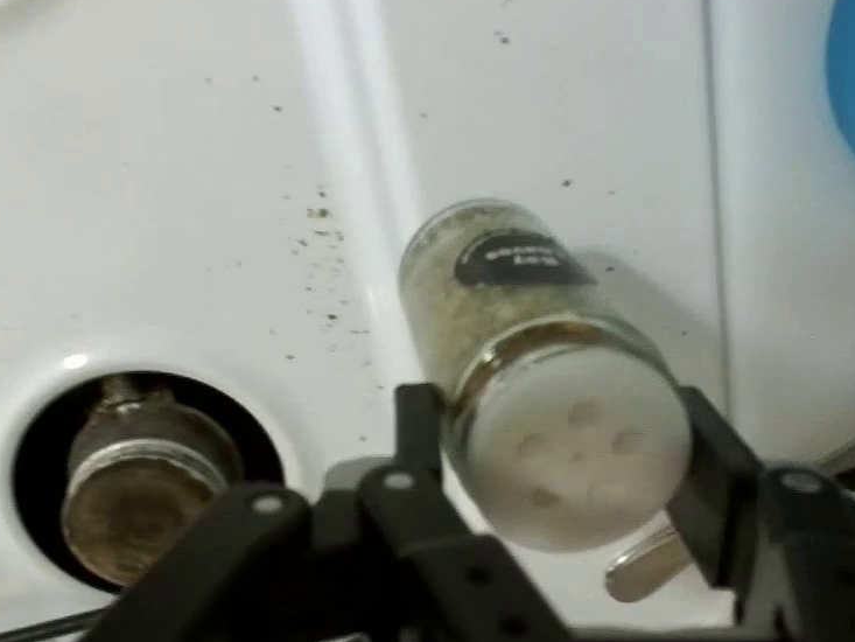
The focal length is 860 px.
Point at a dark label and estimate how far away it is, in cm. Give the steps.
Location: (513, 257)
Edge pixels: (458, 257), (572, 257)
Span in pixels = 572 − 458 = 114 px
Real span ≈ 2.5 cm
Distance from the camera = focal length × real span ÷ span in pixels = 860 × 2.5 ÷ 114 = 18.9 cm
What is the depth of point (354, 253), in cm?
29.5
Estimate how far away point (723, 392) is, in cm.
30.5
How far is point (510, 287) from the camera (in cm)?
17.3
